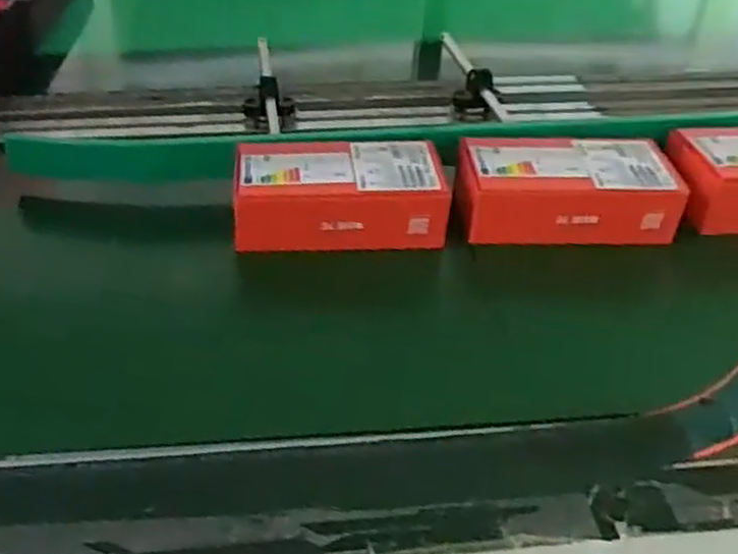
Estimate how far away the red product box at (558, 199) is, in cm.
69.6
